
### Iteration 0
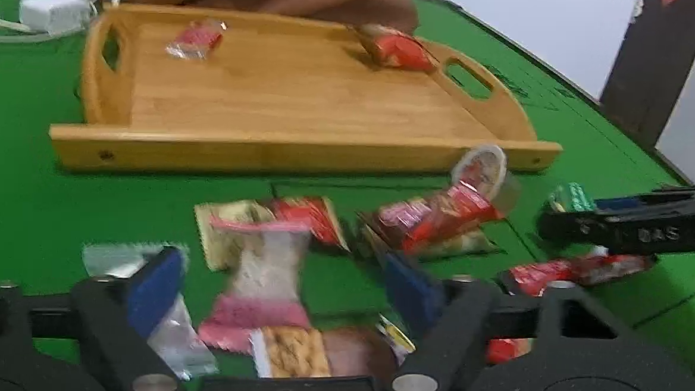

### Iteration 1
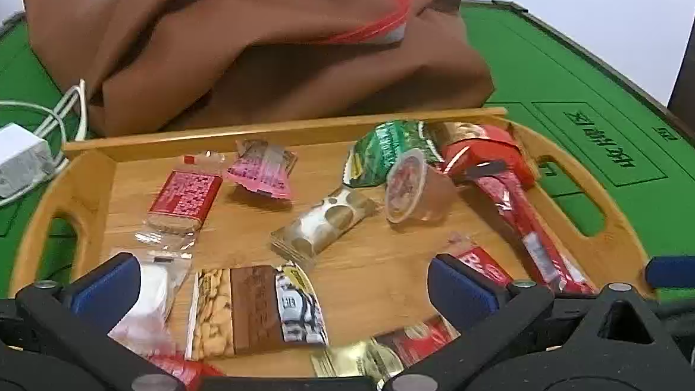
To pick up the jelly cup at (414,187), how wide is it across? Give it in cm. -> 4.8 centimeters or so.
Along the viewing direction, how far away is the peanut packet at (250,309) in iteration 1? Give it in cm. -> The camera is 20.5 centimeters from the peanut packet at (250,309) in iteration 1.
